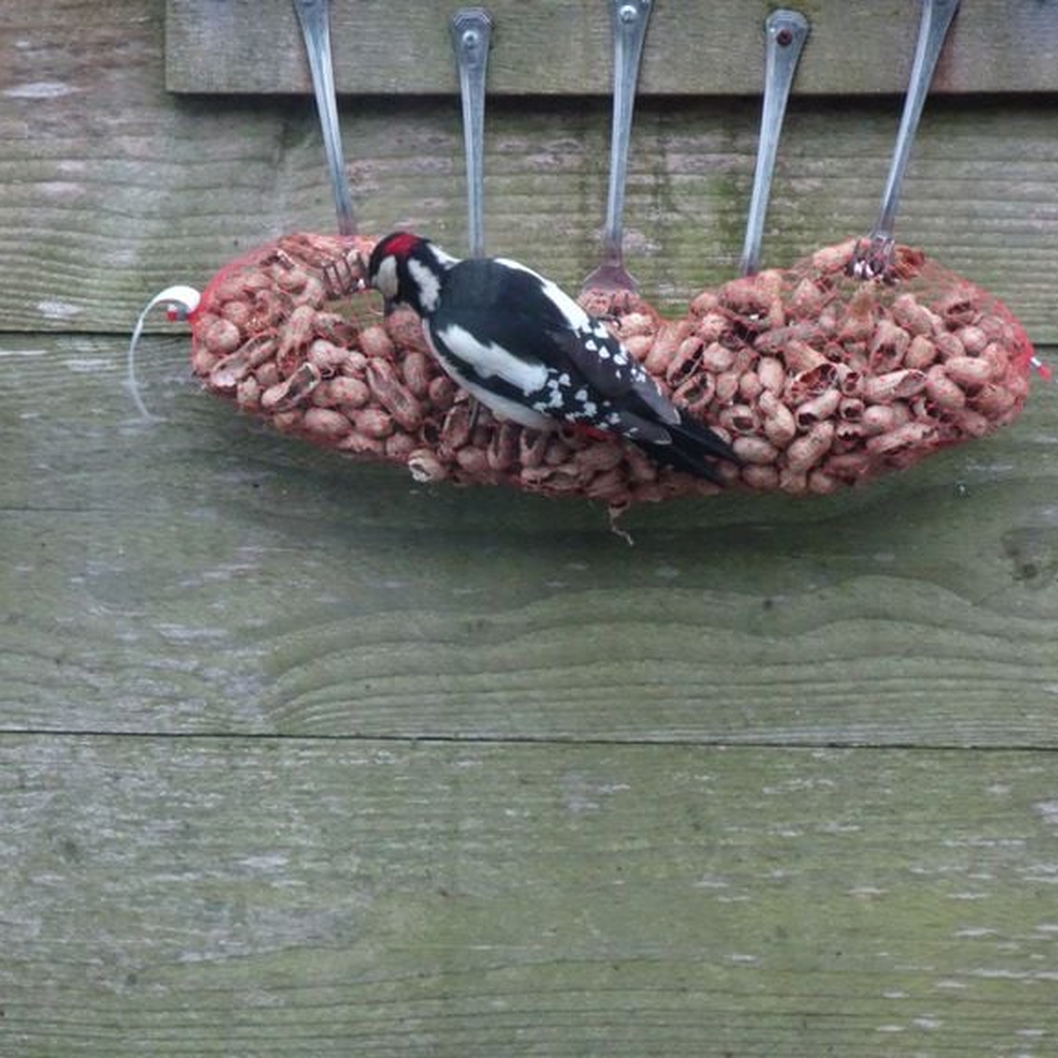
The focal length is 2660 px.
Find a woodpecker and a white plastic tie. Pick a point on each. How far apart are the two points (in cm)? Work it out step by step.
Woodpecker: at (533, 349), depth ≈ 138.0 cm
White plastic tie: at (173, 313), depth ≈ 146.6 cm
Offset in the image plane ≈ 19.9 cm
Depth offset = 146.6 - 138.0 = 8.6 cm
Total distance = √(offset in the image plane² + depth offset²) = √(19.9² + 8.6²) = 21.7 cm
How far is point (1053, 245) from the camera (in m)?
1.489
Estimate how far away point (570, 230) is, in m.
1.493
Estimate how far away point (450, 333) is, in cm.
139.0
